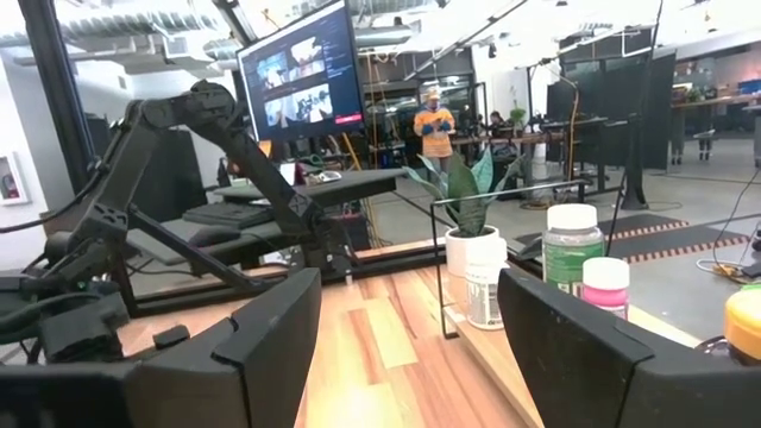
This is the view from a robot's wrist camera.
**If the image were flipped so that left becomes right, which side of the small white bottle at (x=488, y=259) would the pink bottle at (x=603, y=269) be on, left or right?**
left

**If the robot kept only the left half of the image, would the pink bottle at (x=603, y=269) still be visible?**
no

